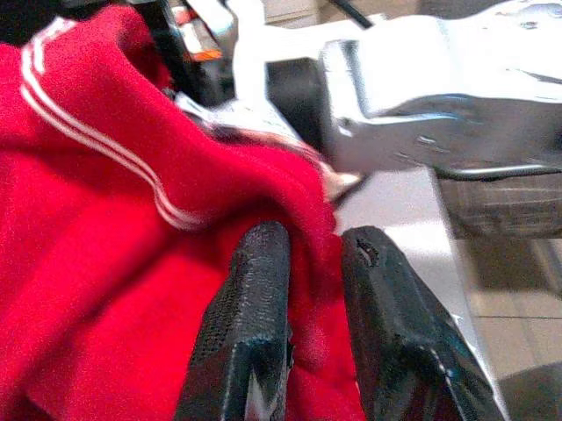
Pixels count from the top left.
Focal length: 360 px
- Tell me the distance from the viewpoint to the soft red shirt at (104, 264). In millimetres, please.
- 108 mm
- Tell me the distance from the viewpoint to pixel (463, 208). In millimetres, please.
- 678 mm
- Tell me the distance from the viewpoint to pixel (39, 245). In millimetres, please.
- 111 mm
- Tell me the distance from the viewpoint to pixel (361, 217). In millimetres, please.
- 322 mm
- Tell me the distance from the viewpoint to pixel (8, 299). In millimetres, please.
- 105 mm
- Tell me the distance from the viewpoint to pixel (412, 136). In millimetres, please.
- 142 mm
